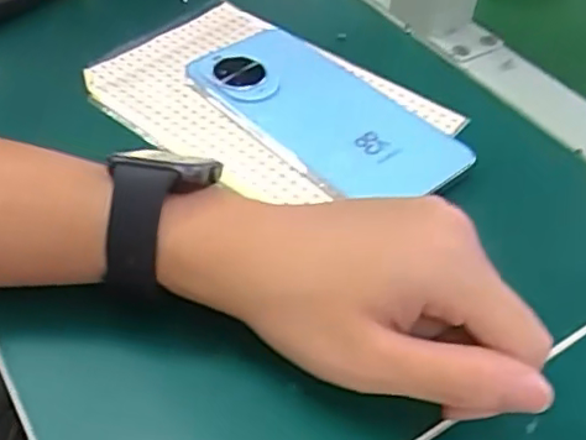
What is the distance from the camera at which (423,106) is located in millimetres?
394

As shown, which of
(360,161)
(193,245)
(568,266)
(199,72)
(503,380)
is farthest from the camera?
(199,72)

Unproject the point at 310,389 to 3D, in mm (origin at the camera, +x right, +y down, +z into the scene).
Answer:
(7, 65, 266)

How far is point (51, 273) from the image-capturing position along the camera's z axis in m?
0.280

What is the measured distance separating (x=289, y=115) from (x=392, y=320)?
0.561 ft

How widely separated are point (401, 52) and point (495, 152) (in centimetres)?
11.6

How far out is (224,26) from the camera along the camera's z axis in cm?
44.1

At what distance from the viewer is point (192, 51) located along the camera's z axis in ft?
1.391

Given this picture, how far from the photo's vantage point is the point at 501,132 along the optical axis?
0.393 meters

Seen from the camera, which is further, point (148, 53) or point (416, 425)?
point (148, 53)

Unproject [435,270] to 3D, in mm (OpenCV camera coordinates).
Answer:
(49, 17, 235)

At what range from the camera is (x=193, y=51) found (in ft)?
1.392

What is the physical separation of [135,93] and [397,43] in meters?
0.179

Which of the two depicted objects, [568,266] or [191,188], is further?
[568,266]

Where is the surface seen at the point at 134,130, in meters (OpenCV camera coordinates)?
(-0.087, -0.049, 0.378)

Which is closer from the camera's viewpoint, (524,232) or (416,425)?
(416,425)

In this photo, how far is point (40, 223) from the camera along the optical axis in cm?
26.7

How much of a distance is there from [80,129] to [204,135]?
7.7cm

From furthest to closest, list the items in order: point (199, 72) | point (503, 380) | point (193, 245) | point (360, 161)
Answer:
point (199, 72) → point (360, 161) → point (193, 245) → point (503, 380)

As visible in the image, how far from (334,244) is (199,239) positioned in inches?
1.96

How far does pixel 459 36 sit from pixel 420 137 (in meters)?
0.137

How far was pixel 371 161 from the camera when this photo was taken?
1.157ft

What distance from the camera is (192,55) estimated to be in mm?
420
